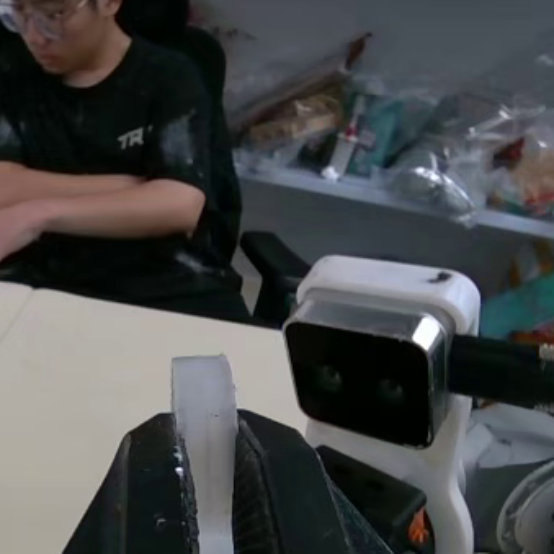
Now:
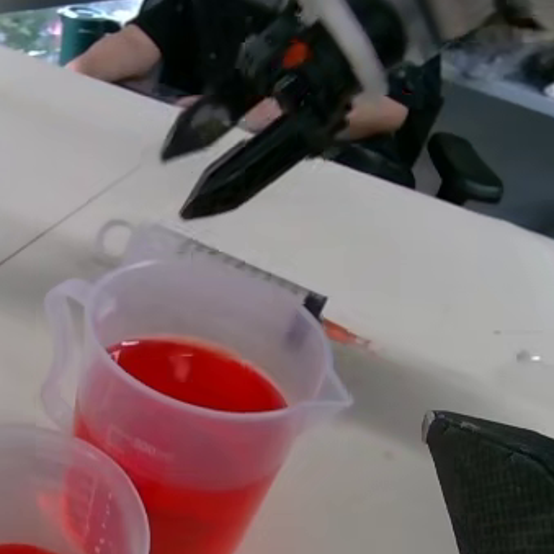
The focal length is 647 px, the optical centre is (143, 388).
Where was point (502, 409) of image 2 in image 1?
out of view
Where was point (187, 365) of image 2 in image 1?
out of view
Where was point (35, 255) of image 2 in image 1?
out of view
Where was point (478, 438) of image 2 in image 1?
on the gripper
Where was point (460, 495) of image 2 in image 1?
on the gripper
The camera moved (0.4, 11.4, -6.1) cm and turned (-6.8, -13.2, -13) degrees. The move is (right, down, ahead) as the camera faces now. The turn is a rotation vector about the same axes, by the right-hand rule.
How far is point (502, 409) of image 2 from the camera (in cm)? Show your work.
In image 1: out of view, so can't triangulate
Depth by eye: about 40.1 cm
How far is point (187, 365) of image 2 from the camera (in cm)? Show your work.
In image 1: out of view, so can't triangulate
Depth by eye: about 27.2 cm
